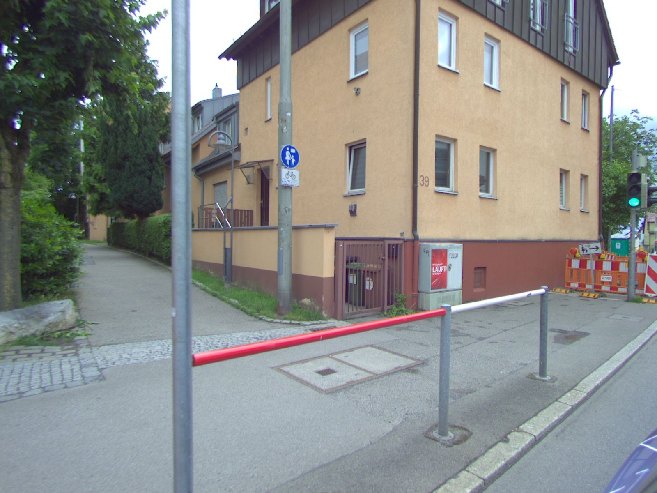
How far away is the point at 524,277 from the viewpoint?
1163 centimetres

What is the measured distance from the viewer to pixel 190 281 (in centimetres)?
1059

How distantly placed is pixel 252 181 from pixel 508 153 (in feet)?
27.0

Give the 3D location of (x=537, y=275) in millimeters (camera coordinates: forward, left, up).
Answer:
(11858, -6057, -818)

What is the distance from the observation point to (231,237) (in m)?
10.4

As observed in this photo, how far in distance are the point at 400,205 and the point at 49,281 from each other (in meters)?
7.01

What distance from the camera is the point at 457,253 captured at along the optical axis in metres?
9.02

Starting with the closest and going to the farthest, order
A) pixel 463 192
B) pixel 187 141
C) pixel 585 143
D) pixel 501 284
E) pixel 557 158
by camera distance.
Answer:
pixel 187 141 → pixel 463 192 → pixel 501 284 → pixel 557 158 → pixel 585 143

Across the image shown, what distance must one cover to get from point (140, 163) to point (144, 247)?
10.2 ft

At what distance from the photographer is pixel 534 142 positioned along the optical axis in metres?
11.6

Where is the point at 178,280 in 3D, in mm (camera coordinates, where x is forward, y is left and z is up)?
(10643, 3912, -858)

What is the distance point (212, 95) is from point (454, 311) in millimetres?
7757

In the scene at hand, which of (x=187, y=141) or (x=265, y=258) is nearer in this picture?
(x=187, y=141)

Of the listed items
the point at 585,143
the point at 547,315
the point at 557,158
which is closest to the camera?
the point at 547,315

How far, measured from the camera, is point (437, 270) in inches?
339

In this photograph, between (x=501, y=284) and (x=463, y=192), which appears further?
(x=501, y=284)

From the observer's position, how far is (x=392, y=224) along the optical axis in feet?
29.5

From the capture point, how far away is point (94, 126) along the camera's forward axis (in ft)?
18.9

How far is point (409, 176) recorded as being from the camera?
863cm

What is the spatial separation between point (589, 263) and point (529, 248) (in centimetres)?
220

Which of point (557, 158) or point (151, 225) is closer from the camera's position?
point (557, 158)

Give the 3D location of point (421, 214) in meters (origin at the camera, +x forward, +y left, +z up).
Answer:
(8.88, -2.03, 0.68)

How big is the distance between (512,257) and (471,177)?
267 cm
